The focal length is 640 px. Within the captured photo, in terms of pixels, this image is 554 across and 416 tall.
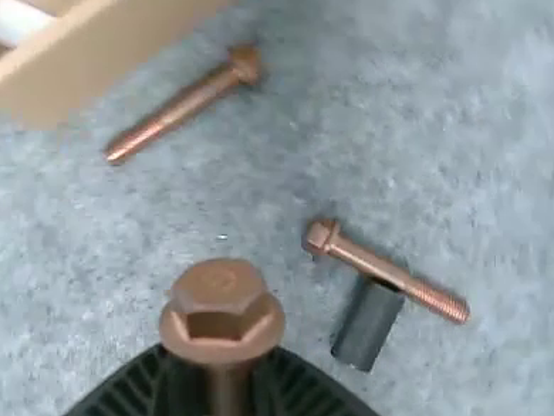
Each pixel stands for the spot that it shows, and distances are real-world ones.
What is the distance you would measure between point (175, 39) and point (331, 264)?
11.5 cm

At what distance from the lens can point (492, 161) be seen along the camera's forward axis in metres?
0.274

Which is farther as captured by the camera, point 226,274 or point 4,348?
point 4,348

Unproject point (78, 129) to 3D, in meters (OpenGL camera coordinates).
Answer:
(-0.084, 0.033, -0.272)

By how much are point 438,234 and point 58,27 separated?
16.7cm

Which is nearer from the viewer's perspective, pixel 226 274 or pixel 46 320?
pixel 226 274

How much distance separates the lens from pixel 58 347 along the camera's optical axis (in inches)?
10.49

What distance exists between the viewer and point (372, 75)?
274mm

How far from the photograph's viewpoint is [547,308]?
27.2 centimetres

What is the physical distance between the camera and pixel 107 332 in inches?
10.52

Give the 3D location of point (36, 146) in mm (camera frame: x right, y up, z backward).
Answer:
(-102, 26, -271)

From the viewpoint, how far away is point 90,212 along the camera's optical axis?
0.270 metres

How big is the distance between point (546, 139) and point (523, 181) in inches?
0.77

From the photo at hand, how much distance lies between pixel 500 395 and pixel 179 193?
16.0 centimetres

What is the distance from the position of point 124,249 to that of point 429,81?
147mm

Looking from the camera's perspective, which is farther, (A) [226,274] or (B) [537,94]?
(B) [537,94]

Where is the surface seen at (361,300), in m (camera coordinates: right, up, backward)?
(0.034, -0.037, -0.258)

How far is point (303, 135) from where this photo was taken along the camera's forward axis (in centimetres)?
27.3

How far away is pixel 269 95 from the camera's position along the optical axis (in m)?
0.273

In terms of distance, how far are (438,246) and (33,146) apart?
176 millimetres

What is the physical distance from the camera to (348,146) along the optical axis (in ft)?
0.895
